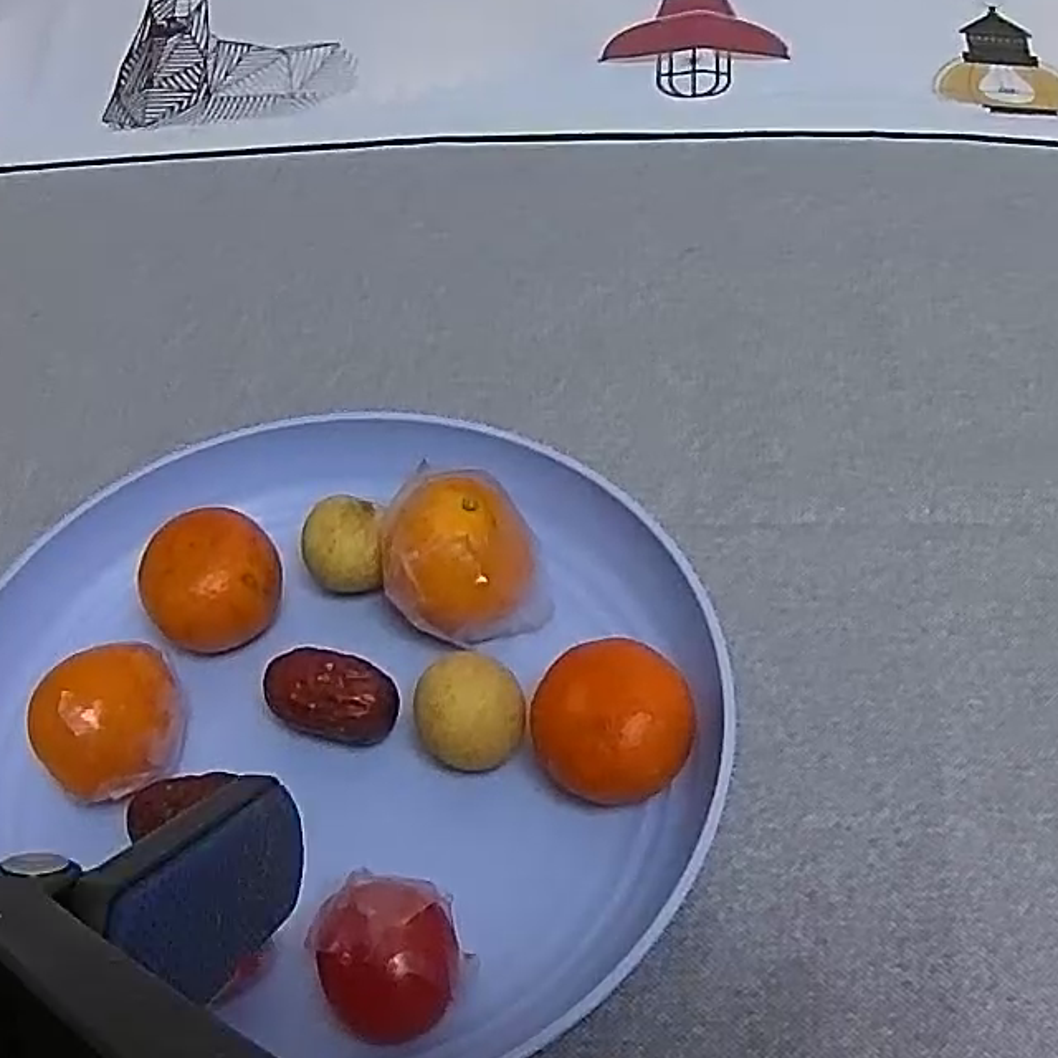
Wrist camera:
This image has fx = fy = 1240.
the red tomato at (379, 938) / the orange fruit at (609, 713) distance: 0.069 m
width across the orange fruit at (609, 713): 0.036 m
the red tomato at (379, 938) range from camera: 0.224 m
